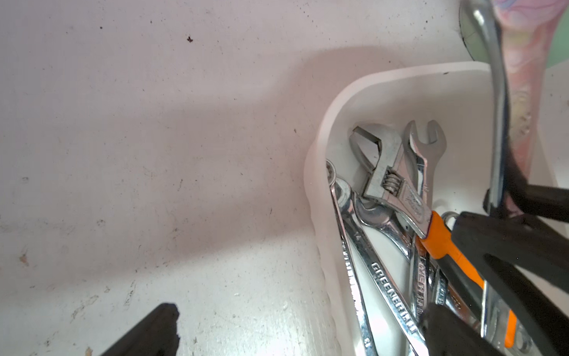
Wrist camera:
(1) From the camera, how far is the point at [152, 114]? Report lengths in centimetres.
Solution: That's 17.8 centimetres.
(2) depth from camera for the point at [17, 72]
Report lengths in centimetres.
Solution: I'd estimate 16.6 centimetres.
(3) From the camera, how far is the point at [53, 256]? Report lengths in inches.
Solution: Its depth is about 6.3 inches.
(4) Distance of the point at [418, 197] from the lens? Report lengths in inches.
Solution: 7.9 inches or so.
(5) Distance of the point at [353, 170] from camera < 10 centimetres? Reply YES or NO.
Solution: NO
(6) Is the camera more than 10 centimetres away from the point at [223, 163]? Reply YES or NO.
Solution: YES
